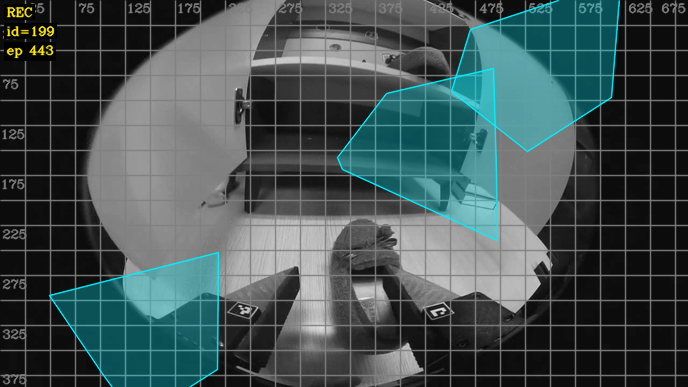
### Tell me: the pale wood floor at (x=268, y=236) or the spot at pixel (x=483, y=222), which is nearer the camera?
the pale wood floor at (x=268, y=236)

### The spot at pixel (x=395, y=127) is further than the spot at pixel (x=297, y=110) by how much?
roughly 71 millimetres

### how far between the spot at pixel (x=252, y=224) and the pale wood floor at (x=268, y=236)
roughly 46 millimetres

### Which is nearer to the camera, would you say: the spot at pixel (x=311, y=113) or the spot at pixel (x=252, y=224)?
the spot at pixel (x=252, y=224)

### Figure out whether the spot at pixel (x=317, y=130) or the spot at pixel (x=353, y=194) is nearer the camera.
the spot at pixel (x=353, y=194)

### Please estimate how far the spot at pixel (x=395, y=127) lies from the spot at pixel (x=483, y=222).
roughly 417 millimetres

